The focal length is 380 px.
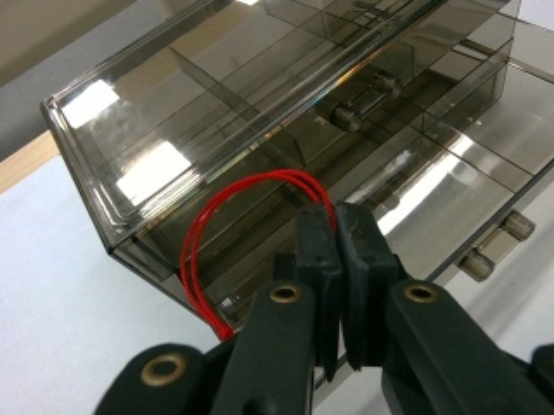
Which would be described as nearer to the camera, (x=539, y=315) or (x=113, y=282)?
(x=539, y=315)

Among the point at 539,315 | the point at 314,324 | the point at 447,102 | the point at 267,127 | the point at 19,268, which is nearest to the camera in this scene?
the point at 314,324

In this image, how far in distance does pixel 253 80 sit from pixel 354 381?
6.44 inches

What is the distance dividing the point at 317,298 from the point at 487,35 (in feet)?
0.70

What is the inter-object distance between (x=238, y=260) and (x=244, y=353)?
0.584 ft

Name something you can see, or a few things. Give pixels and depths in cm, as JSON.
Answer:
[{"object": "box", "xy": [281, 111], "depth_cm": 14.7}]

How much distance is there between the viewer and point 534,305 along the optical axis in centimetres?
17.3

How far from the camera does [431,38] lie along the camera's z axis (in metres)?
0.17

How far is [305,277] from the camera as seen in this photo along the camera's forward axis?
0.08 metres

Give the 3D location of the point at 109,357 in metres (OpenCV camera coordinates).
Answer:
(-0.099, 0.090, 0.230)

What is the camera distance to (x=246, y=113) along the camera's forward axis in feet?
0.61

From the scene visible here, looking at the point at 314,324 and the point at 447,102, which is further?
the point at 447,102

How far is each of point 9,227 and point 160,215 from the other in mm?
268

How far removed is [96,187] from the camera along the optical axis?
0.517ft

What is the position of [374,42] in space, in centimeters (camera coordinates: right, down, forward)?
(4.1, -6.9, 15.3)

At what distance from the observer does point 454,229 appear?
0.21 m

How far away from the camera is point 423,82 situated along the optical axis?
0.872 feet

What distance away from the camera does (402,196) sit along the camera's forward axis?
229 mm
